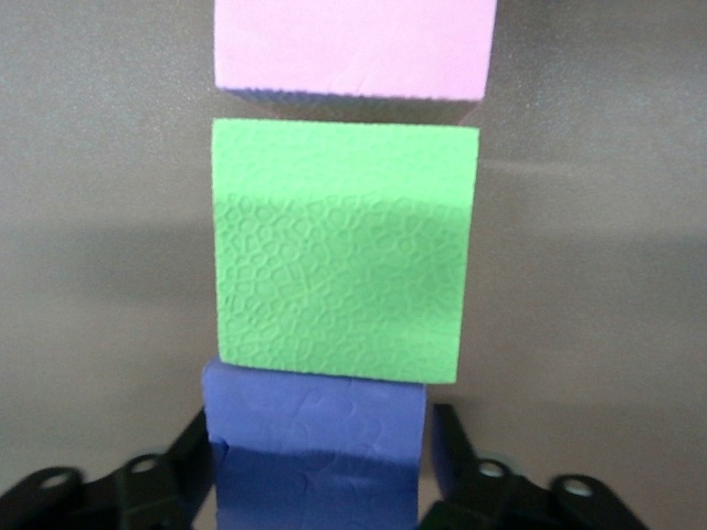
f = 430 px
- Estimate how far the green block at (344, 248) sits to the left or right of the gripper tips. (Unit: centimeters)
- Right: 0.7 cm
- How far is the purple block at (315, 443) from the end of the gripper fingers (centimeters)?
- 5.5 cm
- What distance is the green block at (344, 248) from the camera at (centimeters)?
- 10.0 cm
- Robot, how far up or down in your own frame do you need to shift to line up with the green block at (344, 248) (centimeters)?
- Up: 7.2 cm
